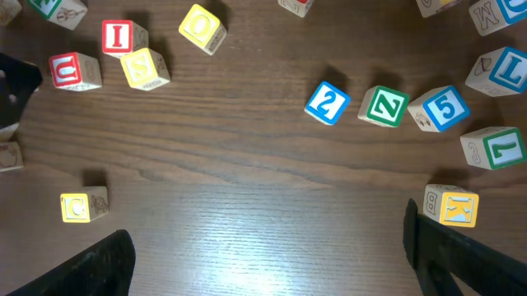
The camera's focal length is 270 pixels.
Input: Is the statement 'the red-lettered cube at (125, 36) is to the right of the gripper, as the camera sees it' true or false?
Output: False.
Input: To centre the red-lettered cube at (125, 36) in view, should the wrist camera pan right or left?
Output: Left.
